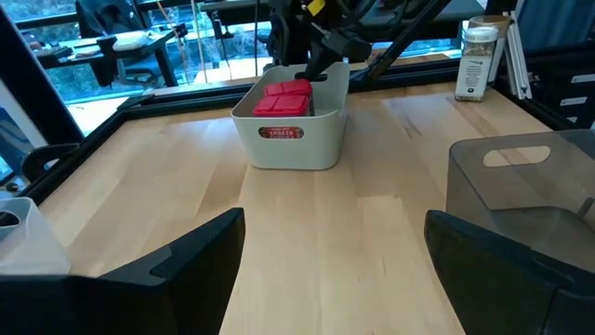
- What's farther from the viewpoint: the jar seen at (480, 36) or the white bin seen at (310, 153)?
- That's the jar.
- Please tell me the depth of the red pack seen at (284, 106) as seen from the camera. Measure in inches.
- I'd say 14.2in.
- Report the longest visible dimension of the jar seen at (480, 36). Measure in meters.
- 0.109m or so.
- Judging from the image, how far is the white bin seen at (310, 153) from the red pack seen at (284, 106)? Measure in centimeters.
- Somewhere around 6.5cm.
